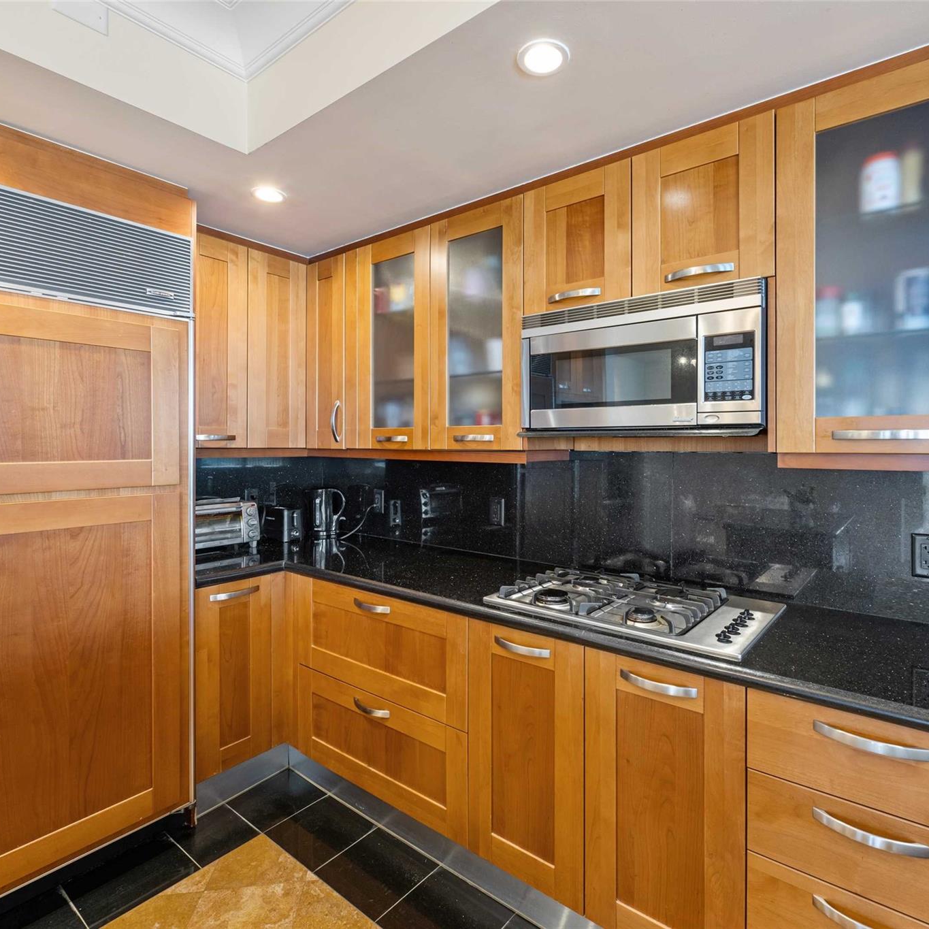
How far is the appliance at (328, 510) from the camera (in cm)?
289.0
